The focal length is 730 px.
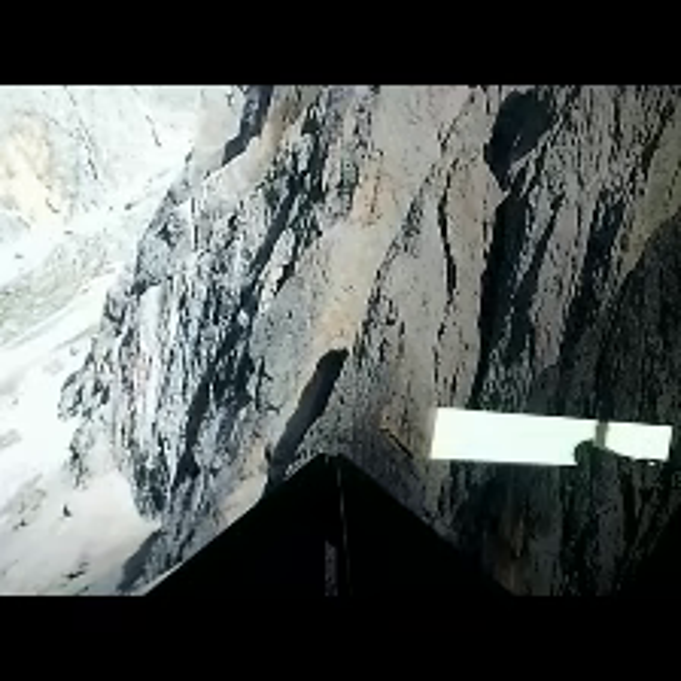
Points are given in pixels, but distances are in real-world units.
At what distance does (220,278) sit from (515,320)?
25.5 cm

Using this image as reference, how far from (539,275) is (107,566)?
40.8 cm

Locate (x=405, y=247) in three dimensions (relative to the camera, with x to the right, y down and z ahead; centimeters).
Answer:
(6.8, -8.0, 56.3)

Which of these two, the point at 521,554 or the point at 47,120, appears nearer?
the point at 47,120

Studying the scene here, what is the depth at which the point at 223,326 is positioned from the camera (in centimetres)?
51.3

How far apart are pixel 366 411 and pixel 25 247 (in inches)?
10.67

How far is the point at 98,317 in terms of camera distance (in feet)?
1.571

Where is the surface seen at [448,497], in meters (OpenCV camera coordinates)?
(0.109, 0.121, 0.607)

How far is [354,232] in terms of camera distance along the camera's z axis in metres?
0.545

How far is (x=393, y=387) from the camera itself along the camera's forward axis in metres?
0.577

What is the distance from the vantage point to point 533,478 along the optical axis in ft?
2.098

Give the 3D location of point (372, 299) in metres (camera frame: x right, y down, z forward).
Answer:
(0.042, -0.040, 0.557)

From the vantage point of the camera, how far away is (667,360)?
68.1cm

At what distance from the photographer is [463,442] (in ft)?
1.988

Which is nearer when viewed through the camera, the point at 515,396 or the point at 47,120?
the point at 47,120

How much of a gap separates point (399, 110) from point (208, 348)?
22.7 cm

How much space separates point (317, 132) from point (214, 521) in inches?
11.42

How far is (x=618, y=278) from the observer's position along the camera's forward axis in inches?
25.41

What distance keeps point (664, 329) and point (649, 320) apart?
0.022 m

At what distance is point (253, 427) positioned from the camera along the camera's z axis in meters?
0.533
